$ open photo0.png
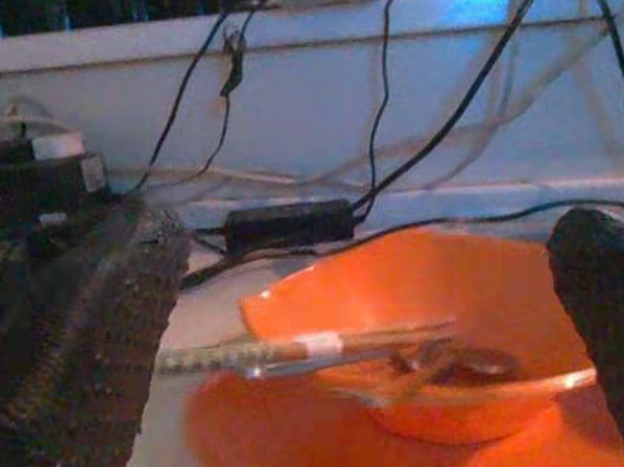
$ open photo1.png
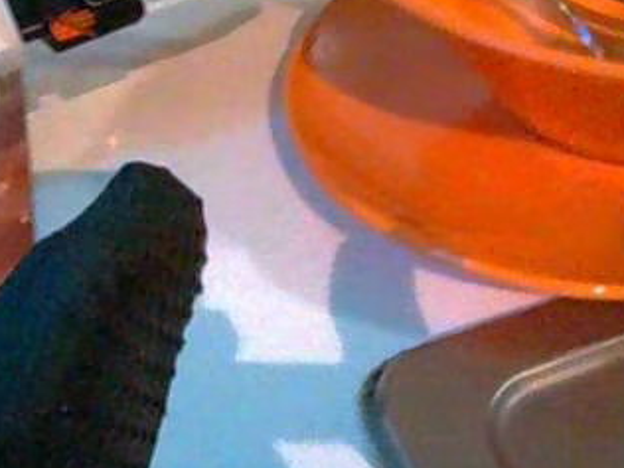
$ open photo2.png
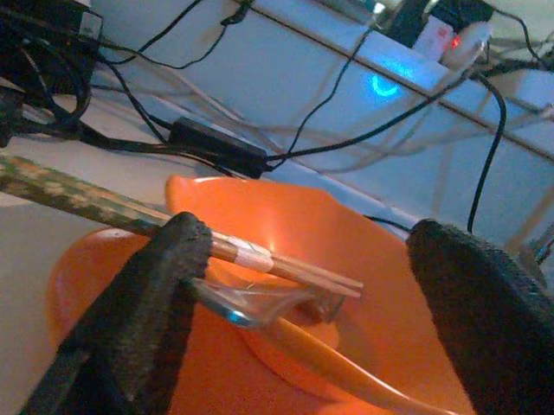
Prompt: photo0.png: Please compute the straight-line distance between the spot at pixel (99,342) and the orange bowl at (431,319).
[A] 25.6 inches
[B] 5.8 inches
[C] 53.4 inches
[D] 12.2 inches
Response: [D] 12.2 inches

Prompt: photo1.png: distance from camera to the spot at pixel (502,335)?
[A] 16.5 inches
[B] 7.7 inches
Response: [B] 7.7 inches

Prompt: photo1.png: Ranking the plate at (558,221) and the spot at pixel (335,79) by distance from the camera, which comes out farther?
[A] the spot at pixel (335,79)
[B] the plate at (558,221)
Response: [A] the spot at pixel (335,79)

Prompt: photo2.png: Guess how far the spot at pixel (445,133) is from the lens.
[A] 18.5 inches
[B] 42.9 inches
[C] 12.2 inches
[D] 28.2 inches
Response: [A] 18.5 inches

